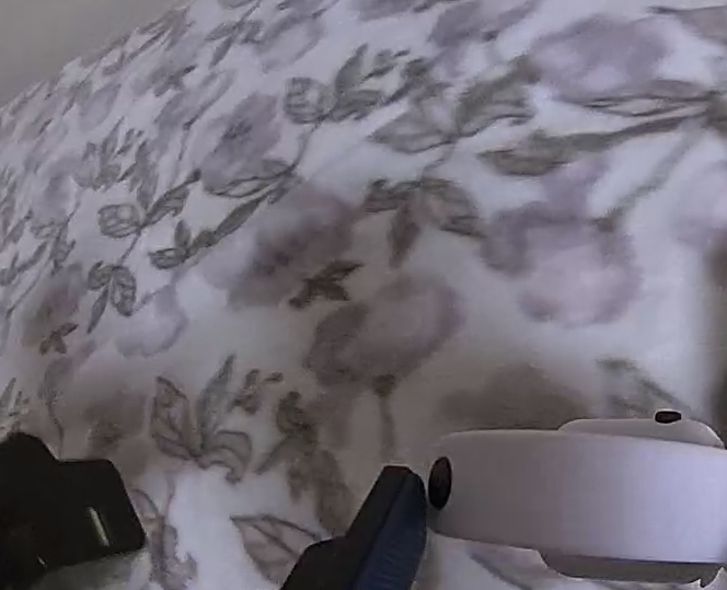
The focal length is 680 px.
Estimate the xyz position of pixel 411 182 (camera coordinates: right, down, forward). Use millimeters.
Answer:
(20, -49, 291)

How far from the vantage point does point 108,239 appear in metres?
0.413

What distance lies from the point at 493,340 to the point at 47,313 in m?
0.316

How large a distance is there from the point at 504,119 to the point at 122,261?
243 millimetres

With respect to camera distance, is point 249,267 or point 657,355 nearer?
point 657,355

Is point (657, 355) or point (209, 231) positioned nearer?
point (657, 355)

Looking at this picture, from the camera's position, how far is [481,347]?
0.240 meters

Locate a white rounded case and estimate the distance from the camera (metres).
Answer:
[596,500], 0.092 metres

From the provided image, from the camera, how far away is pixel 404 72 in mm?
336

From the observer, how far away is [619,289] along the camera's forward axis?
222 mm

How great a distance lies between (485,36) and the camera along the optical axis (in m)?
0.318

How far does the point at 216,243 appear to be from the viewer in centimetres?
34.7

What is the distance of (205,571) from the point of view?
261 millimetres

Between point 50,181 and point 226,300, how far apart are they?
0.946 feet

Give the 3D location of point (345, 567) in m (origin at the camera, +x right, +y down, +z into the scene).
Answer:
(-0.004, 0.037, 0.088)

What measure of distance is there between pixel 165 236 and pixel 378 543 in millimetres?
314

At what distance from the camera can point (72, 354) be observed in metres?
0.380

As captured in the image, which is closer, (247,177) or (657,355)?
(657,355)
